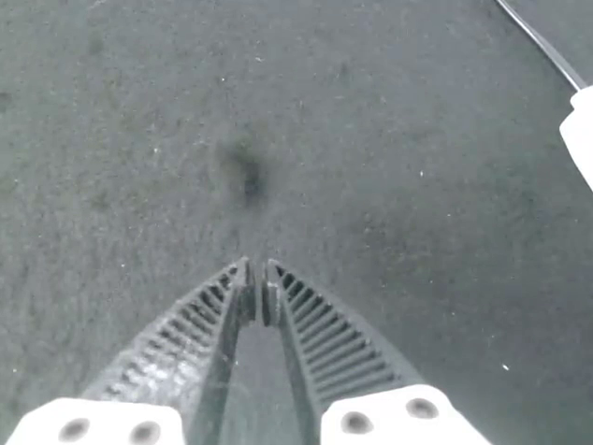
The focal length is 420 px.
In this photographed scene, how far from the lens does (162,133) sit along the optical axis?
0.206 m

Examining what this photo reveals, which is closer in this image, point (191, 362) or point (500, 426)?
point (191, 362)

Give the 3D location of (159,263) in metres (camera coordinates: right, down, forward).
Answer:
(-0.061, 0.018, 0.189)

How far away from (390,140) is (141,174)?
0.384ft

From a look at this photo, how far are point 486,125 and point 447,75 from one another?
2.9 centimetres

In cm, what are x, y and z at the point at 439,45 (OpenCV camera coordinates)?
(6.5, -8.1, 19.6)

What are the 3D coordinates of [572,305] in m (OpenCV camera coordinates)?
(0.103, 0.031, 0.160)

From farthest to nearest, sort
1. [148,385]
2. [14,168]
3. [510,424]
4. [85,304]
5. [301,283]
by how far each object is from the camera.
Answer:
[14,168], [85,304], [510,424], [301,283], [148,385]

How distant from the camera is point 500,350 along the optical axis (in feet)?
0.526

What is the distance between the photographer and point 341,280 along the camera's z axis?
17.5 centimetres

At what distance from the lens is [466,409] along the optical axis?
15.7 centimetres

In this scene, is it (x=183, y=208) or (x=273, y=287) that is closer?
(x=273, y=287)

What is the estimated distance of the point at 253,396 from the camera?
169 millimetres

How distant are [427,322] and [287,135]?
101mm

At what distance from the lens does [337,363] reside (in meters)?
0.093

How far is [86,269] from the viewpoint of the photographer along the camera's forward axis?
193 mm

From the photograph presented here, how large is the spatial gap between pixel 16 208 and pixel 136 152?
0.065m

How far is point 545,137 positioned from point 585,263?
0.053 meters

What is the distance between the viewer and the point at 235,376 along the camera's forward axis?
0.564 ft

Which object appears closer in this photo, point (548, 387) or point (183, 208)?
point (548, 387)

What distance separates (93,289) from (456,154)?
17.0 cm

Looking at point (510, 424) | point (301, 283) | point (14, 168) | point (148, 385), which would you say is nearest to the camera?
point (148, 385)

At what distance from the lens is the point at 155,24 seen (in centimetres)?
22.4
